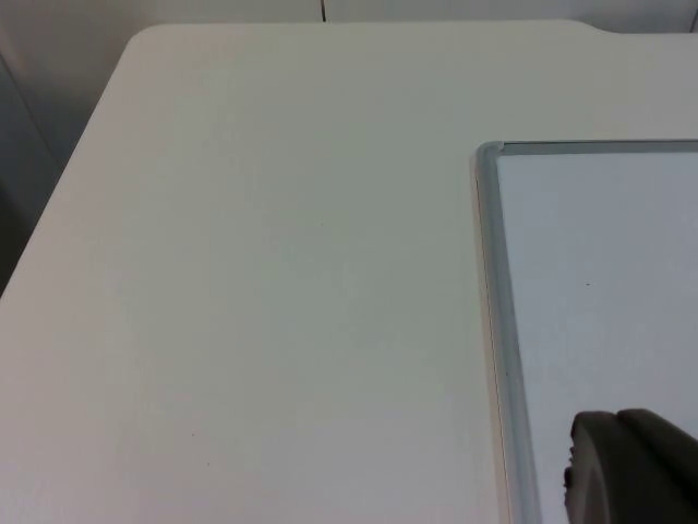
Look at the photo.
The camera depth at pixel (402, 167) is 57.6 centimetres.
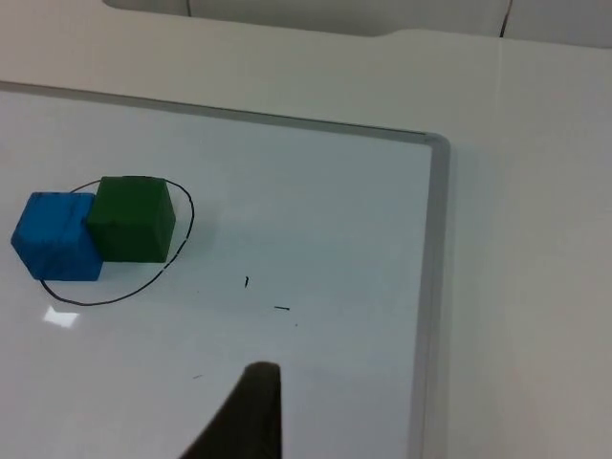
The camera depth at pixel (173, 205) is 51.1 centimetres.
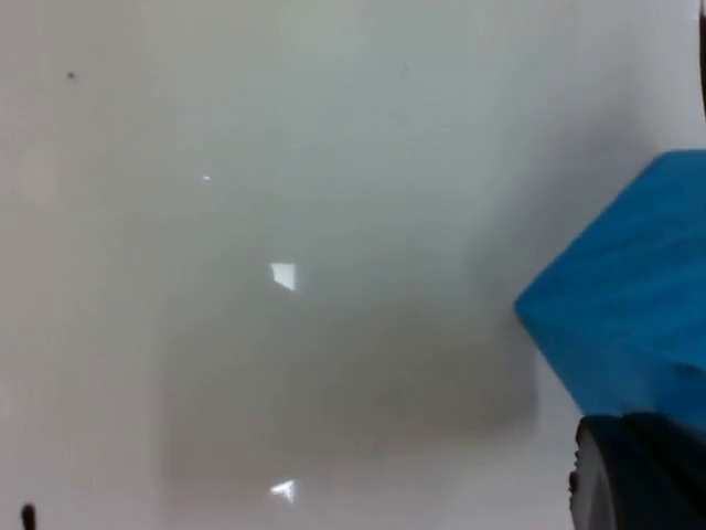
The camera depth at pixel (479, 459) is 14.6 centimetres.
